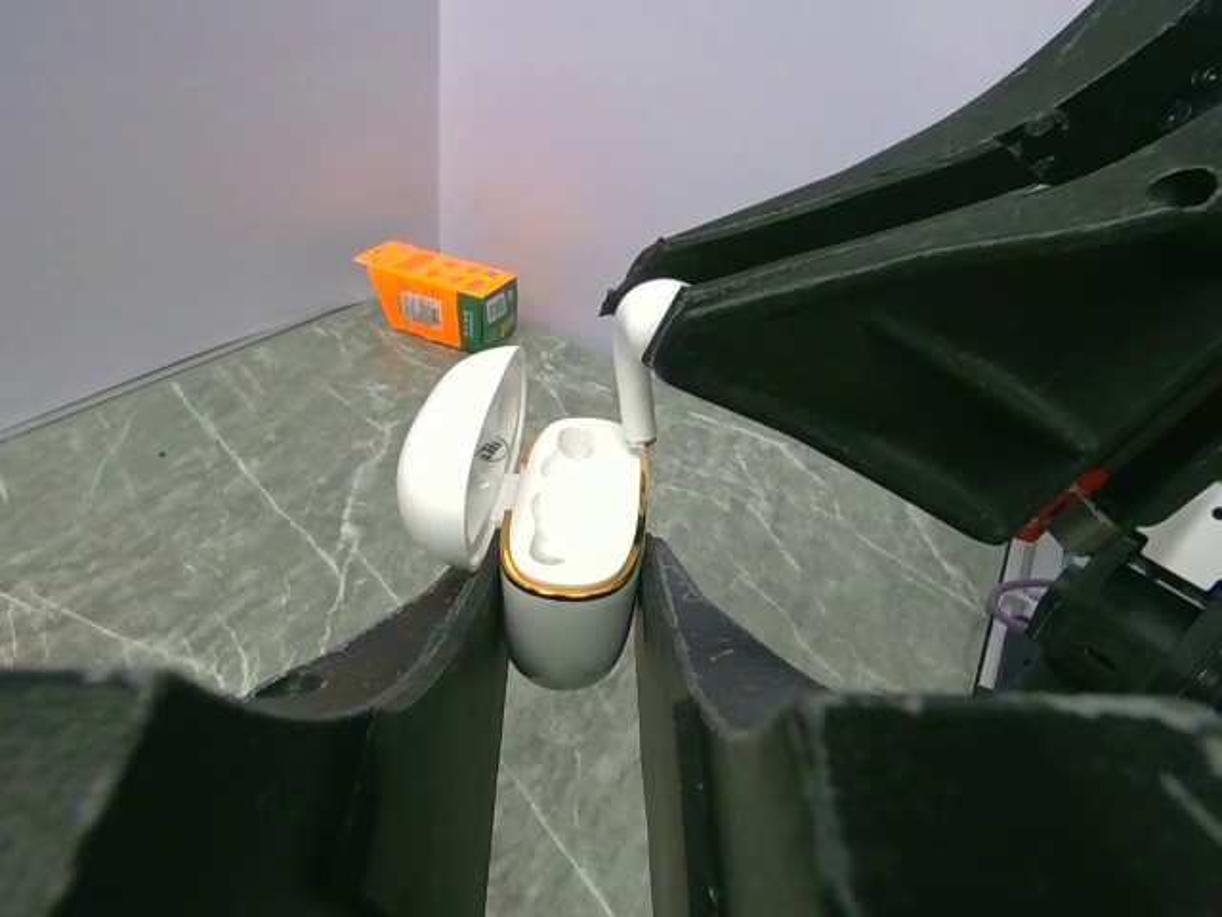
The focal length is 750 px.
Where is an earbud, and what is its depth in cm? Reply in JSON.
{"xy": [642, 310], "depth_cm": 12.0}
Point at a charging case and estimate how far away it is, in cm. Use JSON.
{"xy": [566, 507], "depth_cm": 12.6}
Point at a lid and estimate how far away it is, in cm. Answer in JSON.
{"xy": [464, 438], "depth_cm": 11.7}
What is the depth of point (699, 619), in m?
0.099
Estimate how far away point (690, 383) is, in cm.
12.1
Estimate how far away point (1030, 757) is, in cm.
3.3
